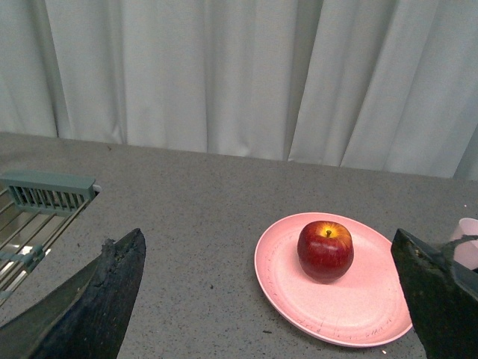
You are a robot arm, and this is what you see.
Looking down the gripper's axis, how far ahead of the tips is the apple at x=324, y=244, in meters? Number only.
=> 0.221
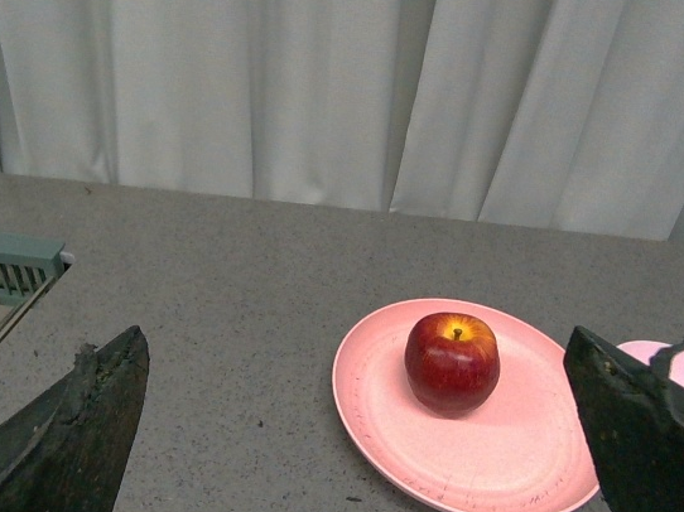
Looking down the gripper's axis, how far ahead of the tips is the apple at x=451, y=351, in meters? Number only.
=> 0.223
